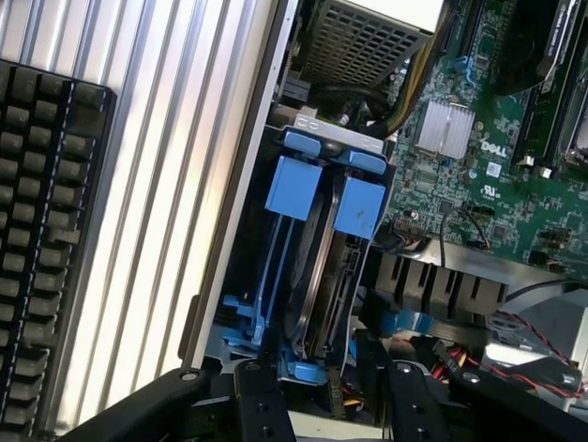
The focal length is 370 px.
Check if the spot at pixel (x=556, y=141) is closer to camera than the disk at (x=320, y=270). nope
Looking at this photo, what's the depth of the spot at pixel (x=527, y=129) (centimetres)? 33.1 cm
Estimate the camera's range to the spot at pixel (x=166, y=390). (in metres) 0.091 m
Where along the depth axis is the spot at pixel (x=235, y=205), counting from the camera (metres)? 0.156 m
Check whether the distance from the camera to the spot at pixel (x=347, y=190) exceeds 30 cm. nope
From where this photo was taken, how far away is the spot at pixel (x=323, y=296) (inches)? 7.3 in
